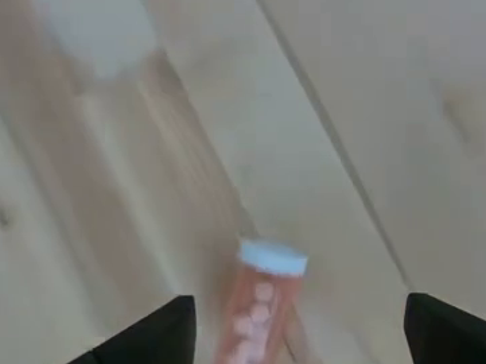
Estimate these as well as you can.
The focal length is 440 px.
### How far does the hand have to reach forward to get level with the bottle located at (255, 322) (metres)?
0.066 metres

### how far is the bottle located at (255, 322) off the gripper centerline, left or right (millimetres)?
left 12 millimetres

